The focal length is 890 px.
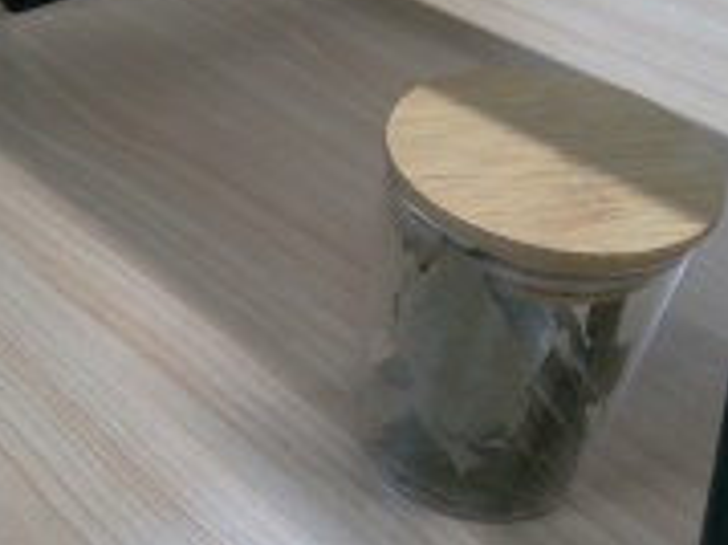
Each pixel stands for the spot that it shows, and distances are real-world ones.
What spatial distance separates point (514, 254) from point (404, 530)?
0.270ft

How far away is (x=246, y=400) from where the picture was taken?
0.236 meters

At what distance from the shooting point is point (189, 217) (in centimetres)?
29.6

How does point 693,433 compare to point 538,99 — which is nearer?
point 538,99

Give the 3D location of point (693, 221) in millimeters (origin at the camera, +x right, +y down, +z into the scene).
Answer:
(60, -9, 171)

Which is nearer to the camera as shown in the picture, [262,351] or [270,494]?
[270,494]

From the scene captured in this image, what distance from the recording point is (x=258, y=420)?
0.761ft

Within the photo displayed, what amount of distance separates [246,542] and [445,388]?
0.060 m

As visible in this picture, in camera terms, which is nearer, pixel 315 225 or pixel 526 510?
pixel 526 510

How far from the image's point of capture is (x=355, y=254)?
290 mm

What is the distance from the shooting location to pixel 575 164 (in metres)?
0.182

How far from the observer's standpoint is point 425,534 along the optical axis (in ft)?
0.691

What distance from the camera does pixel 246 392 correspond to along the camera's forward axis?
239mm

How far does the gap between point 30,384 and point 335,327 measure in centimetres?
8.9

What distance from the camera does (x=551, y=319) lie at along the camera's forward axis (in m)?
0.175

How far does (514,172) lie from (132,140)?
19.2 centimetres

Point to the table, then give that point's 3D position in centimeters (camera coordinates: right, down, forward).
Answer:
[18,217], at (-11.5, -1.8, 28.6)

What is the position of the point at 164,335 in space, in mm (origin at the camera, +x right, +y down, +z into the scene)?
(-58, 18, 252)
